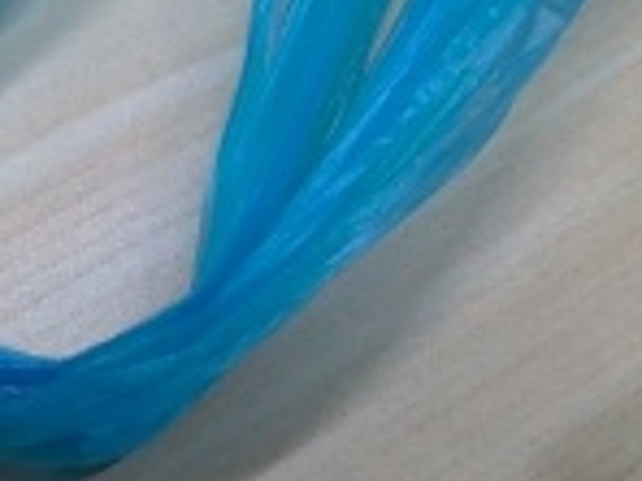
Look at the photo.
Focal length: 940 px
**Question:** Not the pixel distance, the real one: how far is the point at [41, 340] from the point at [466, 396]? A rough figure will do.
**Answer:** 2 inches

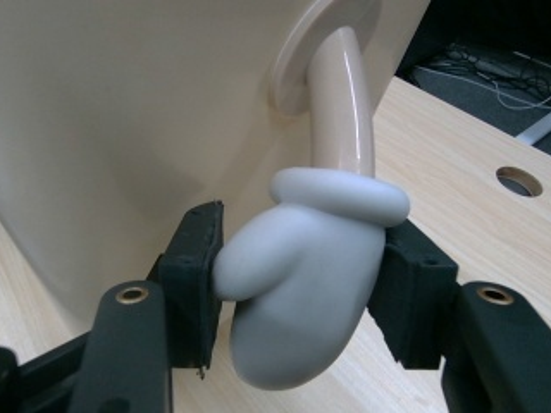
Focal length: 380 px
**Question:** Not the pixel distance, the real one: how far is the point at [510, 178] from the point at [190, 315]?
A) 18 inches
B) 10 inches
**Answer:** A)

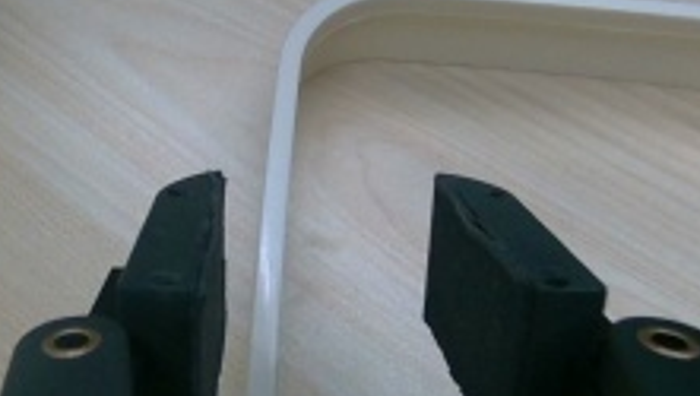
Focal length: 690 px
**Question:** Not the pixel distance, the real one: how far is the point at [340, 87] from the point at [562, 77]? A rough figure will do.
**Answer:** 3 inches

